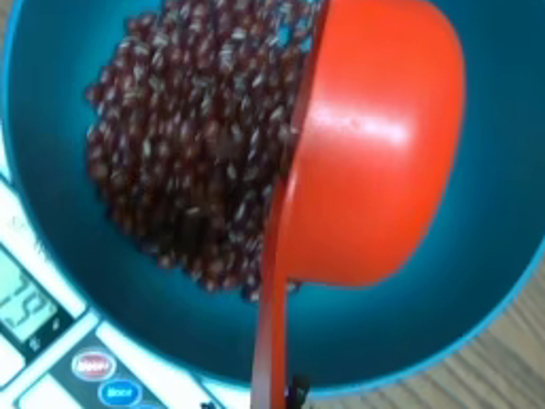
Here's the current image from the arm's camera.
Looking through the camera, the point at 338,367 is about 20.5cm away.
The point at 88,90 has a depth from the camera of 23.2cm.
From the lens, the point at 242,107 is about 24.4cm away.
The distance separating the point at 60,219 and the point at 62,73 is roughly 4.8cm.
The distance of the point at 88,90 from the point at 219,221 is about 6.2cm.
Measured from the camera, the point at 505,170 is 22.8cm away.
Straight-line distance, the point at 338,367 to the point at 242,107: 9.6cm.
The distance from the camera to the point at 219,221 is 23.9cm.
